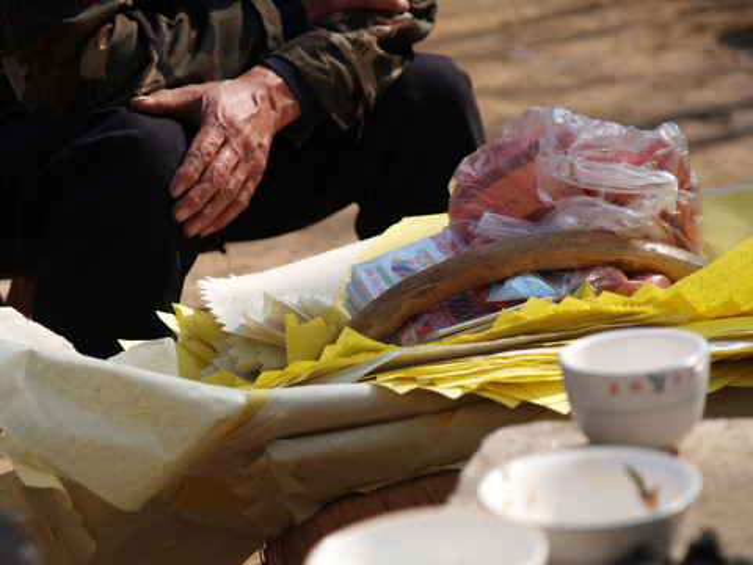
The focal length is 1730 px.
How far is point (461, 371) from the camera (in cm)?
163.2
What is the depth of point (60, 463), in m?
1.601
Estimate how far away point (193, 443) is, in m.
1.591
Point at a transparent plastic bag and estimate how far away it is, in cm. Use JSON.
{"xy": [578, 181], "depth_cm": 185.6}
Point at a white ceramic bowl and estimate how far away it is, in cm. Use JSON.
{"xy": [637, 385], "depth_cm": 123.2}
